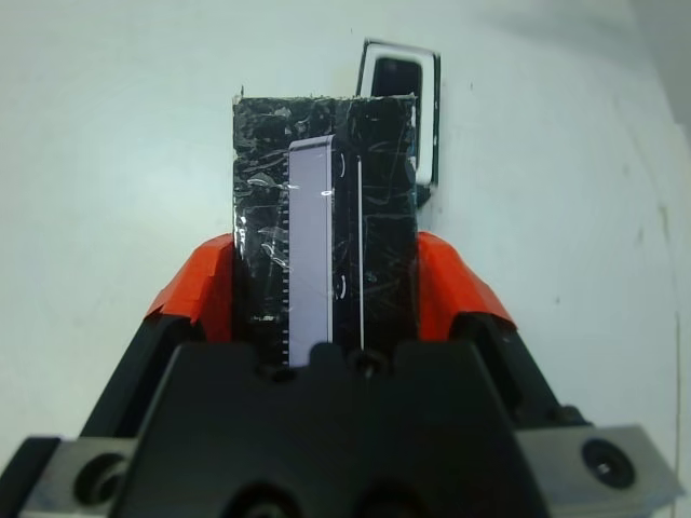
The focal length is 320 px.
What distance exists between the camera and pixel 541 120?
21.9cm

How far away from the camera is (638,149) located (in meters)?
0.219

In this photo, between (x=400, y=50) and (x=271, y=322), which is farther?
(x=400, y=50)

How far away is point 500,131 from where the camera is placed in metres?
0.213

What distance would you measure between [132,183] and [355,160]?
0.128 metres

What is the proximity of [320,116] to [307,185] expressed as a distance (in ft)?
0.087

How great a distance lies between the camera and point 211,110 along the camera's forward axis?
0.197 metres

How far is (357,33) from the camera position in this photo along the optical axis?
0.757 feet

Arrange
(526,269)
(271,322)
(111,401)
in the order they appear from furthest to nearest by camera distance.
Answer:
(526,269), (271,322), (111,401)

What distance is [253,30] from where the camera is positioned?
22.3cm

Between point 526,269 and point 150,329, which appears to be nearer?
point 150,329

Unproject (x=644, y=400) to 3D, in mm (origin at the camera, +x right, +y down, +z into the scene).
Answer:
(161, 66, 159)

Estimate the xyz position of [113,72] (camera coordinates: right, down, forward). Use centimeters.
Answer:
(-13.0, -12.2, 19.8)

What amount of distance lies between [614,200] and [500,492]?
240 millimetres

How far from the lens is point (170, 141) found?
0.607ft

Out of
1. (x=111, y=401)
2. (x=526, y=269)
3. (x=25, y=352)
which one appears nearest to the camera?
(x=111, y=401)

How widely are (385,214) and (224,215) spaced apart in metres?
0.098

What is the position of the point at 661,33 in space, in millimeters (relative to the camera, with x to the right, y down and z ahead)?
(310, -219, 276)

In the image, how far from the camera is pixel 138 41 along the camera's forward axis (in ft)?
0.687

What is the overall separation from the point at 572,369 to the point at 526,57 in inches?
8.87

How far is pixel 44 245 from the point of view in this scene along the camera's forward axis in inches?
6.15
